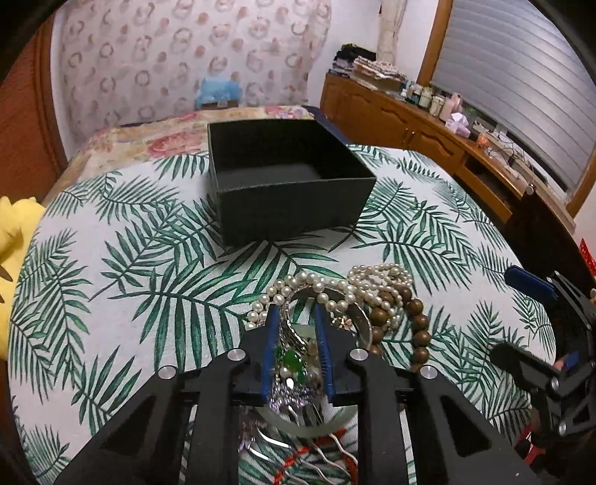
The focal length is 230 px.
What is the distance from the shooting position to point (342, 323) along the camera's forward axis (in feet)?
0.488

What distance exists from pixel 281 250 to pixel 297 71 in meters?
2.107

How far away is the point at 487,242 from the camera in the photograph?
25.8cm

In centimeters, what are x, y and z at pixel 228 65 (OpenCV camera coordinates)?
(-56.5, -154.0, 134.4)

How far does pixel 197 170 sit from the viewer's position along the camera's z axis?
237mm

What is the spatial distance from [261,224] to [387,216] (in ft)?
0.479

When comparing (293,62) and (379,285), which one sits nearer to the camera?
(379,285)

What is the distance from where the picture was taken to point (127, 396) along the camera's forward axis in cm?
9.4

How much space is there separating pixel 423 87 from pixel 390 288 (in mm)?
1963

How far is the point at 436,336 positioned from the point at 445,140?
4.199 ft

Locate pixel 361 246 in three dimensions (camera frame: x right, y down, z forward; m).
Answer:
(0.058, -0.007, 0.205)

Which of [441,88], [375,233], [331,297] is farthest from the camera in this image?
[441,88]

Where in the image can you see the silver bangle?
(295,338)

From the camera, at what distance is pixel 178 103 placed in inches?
55.65

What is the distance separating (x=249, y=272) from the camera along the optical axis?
0.555 feet

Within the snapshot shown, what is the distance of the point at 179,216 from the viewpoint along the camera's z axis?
19.1cm

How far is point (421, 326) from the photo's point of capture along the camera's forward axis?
0.504 feet

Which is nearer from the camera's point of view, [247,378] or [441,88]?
[247,378]
